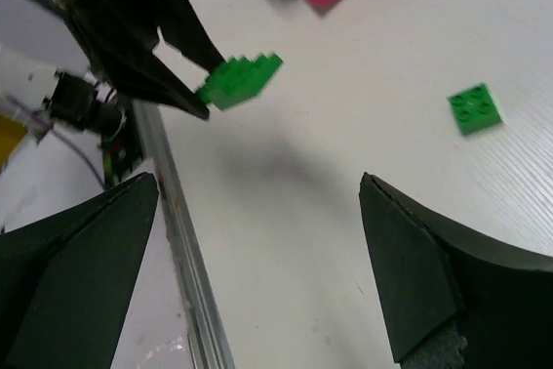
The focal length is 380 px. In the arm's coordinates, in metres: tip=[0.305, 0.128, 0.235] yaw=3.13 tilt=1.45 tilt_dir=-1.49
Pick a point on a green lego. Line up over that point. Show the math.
Green lego: at (474, 109)
Where the gripper would land: (422, 276)
Gap right in the image ≈ 0.072 m
Gap up in the image ≈ 0.120 m
Image right, in the arm's axes = (cos(yaw), sin(yaw)) = (cos(3.13), sin(3.13)) = (-1.000, 0.012)
Image up, in the arm's axes = (-sin(yaw), cos(yaw)) = (-0.012, -1.000)
Move = gap right * image right + gap up * image up = 0.072 * (-1.000, 0.012) + 0.120 * (-0.012, -1.000) = (-0.073, -0.119) m
Goal = tip + move = (0.305, 0.128) + (-0.073, -0.119) = (0.232, 0.009) m
Distance to move = sqrt((-0.073)^2 + (-0.119)^2) = 0.140 m
Lined up before the move (within 0.02 m)? 0.140 >= 0.02, so no
